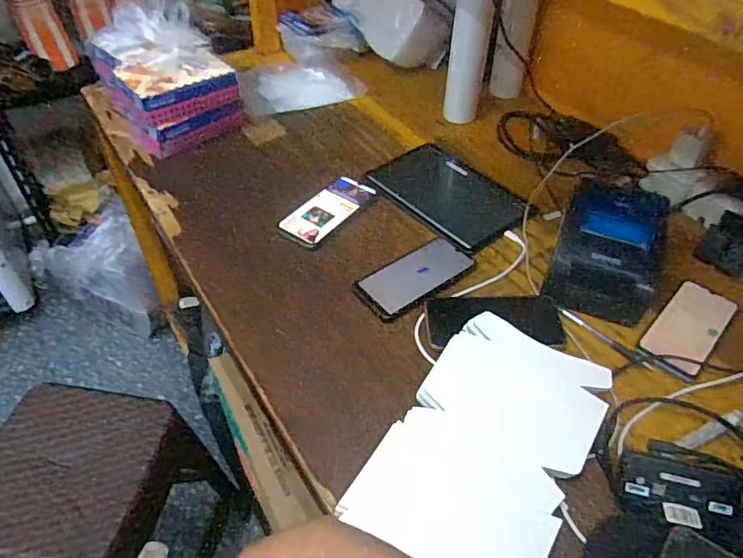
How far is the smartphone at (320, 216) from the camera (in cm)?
83.1
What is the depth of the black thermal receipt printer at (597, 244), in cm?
69.9
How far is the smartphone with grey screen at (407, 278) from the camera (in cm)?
73.4
